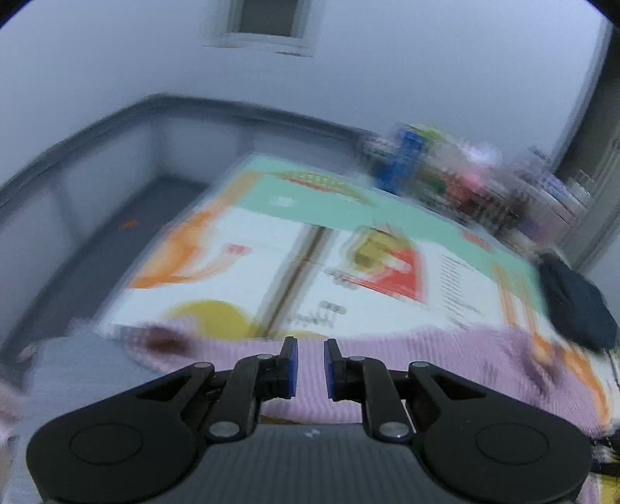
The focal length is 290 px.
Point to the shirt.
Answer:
(388, 361)

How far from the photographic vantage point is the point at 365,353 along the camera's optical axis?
0.34 metres

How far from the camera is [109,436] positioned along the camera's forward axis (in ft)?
0.15

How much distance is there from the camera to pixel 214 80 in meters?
1.19

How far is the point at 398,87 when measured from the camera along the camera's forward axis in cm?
105.4

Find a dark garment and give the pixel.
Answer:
(577, 302)

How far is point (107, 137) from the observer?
1039 millimetres

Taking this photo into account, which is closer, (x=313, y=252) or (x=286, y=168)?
(x=313, y=252)

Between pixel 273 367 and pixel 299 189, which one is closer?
pixel 273 367

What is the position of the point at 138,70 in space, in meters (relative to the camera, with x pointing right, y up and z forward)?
(-0.910, 1.055, 1.025)

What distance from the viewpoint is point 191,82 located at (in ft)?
3.95

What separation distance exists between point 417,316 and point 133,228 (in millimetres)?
1539

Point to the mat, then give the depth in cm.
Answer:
[271,248], 44.3 cm

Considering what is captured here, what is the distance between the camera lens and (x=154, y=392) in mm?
71

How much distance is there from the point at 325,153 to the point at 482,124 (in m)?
0.79

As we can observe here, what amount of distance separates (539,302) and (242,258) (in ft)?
2.07

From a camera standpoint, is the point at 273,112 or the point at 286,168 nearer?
the point at 286,168

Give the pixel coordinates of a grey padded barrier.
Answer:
[116,128]

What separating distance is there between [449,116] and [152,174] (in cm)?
166.2

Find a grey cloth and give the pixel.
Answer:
[78,372]

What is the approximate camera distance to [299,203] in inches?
21.29

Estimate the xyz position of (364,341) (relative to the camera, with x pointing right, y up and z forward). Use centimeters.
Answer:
(6.5, -8.6, 34.7)
